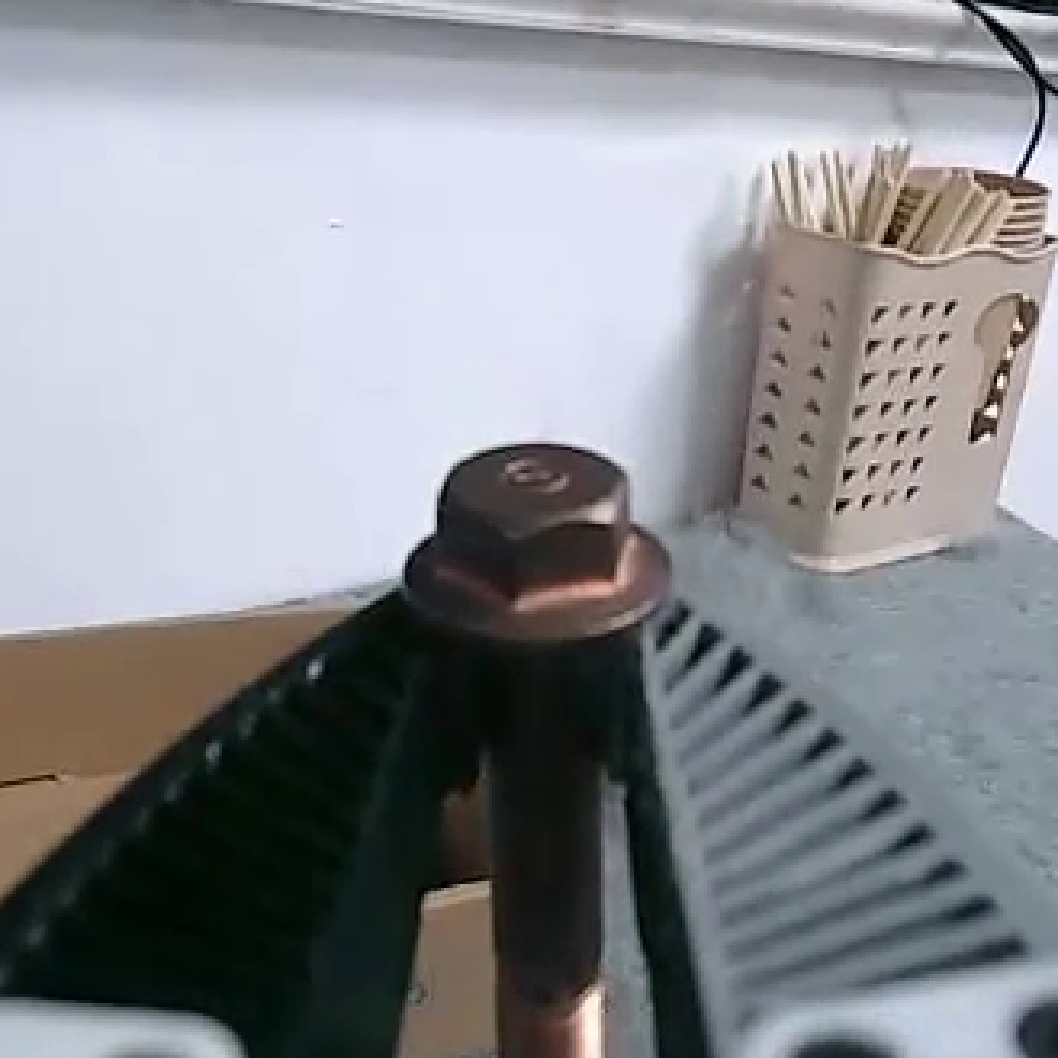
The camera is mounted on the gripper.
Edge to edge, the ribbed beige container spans 12.1 cm.
